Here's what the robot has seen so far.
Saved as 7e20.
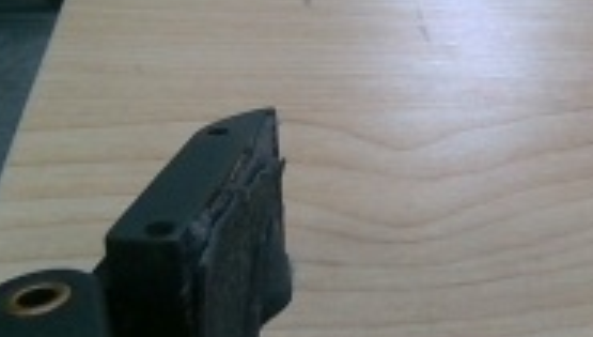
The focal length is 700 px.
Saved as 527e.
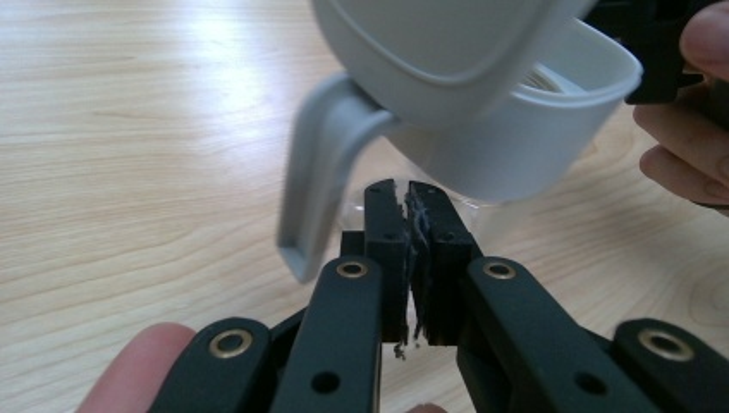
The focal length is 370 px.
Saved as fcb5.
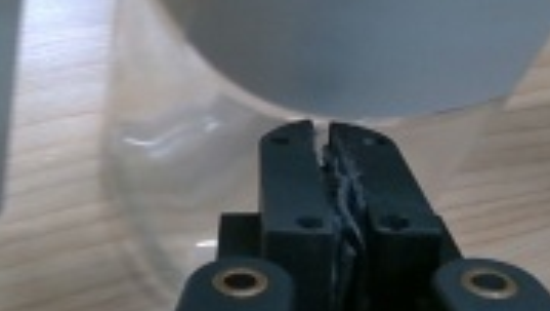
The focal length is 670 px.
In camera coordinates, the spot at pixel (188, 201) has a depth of 0.18 meters.
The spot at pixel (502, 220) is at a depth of 0.20 meters.
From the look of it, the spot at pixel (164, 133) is 0.19 meters from the camera.
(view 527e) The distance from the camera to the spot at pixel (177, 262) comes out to 0.15 meters.
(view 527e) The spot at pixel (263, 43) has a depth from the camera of 0.29 meters.
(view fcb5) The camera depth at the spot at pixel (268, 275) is 0.08 meters.
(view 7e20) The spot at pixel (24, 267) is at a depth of 0.15 meters.
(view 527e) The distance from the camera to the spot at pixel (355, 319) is 0.06 meters.
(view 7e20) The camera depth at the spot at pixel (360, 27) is 0.21 meters.
